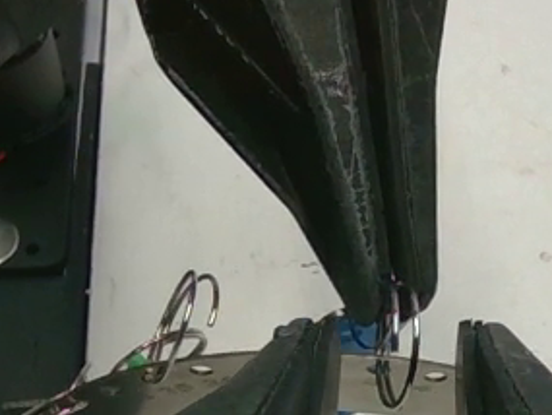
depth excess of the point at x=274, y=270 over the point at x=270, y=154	27.2 centimeters
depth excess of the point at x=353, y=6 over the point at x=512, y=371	2.9 centimeters
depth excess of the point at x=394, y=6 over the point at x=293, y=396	2.6 centimeters
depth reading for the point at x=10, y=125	44.5 centimeters
